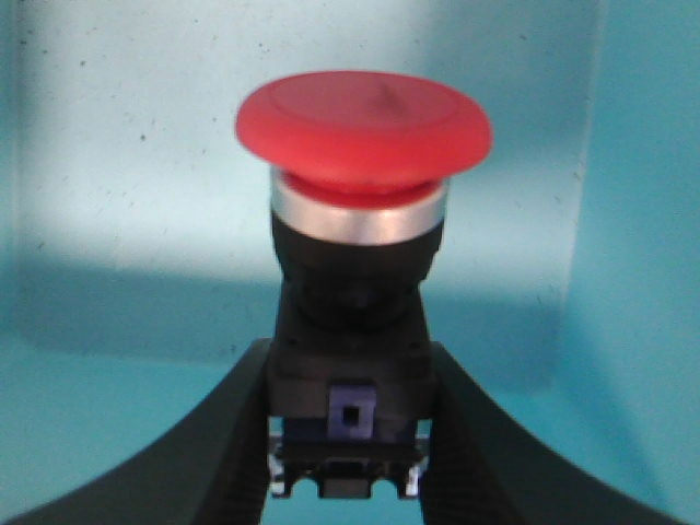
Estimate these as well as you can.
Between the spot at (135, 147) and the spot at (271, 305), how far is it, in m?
0.08 m.
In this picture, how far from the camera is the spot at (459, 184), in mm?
210 mm.
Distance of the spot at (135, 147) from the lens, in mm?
211 mm.
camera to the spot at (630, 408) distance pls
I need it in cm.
17 cm.
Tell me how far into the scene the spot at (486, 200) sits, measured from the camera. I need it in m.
0.21 m.
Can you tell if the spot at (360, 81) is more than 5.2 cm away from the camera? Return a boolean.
True
